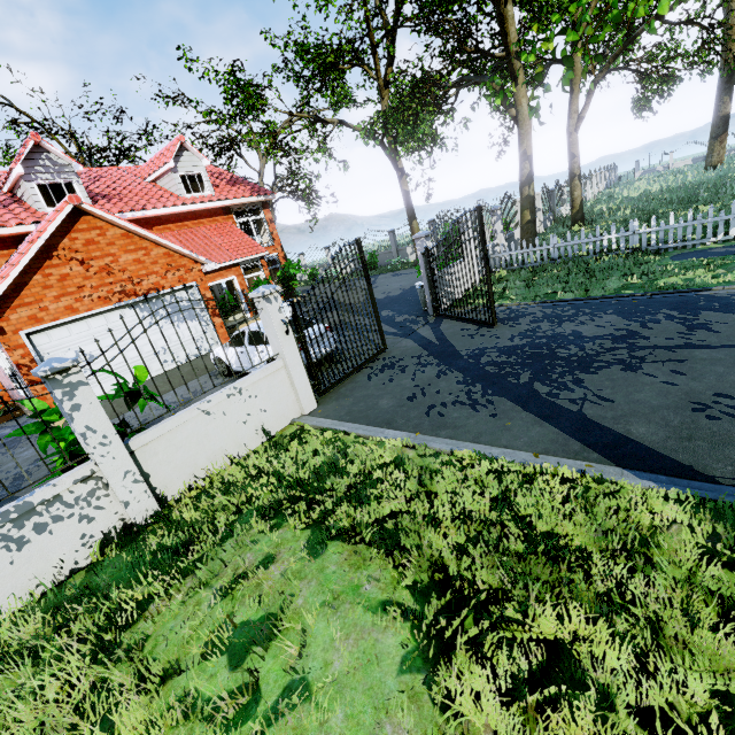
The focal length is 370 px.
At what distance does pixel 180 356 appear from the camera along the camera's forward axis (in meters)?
13.1

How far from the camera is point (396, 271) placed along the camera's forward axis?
24453 millimetres

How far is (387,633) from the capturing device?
288 centimetres

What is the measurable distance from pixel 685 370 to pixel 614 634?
15.2ft

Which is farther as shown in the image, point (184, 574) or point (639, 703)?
point (184, 574)

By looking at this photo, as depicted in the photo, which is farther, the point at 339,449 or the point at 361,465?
the point at 339,449

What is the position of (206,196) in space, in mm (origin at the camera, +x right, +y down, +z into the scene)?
(-8555, -9042, 19484)

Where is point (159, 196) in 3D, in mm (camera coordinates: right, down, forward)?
(-10245, -8382, 18062)

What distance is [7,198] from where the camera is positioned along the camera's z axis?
14852 mm

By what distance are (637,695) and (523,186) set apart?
56.0 feet

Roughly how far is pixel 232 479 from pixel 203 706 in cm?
330

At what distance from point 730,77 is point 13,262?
41202 millimetres

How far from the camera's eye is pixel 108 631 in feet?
10.6

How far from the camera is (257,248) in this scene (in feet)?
64.5

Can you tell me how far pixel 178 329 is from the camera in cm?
1305

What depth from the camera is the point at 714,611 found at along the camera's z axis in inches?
95.7

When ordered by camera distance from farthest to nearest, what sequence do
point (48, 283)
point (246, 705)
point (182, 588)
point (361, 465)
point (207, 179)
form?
point (207, 179) → point (48, 283) → point (361, 465) → point (182, 588) → point (246, 705)

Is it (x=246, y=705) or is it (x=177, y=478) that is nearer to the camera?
(x=246, y=705)

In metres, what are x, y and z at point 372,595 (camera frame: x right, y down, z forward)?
(0.04, 1.98, 3.20)

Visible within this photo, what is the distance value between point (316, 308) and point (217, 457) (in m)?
13.6

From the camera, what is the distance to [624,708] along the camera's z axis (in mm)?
2275

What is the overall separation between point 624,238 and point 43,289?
17.8 meters

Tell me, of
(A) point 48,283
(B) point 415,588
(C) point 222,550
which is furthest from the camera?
(A) point 48,283
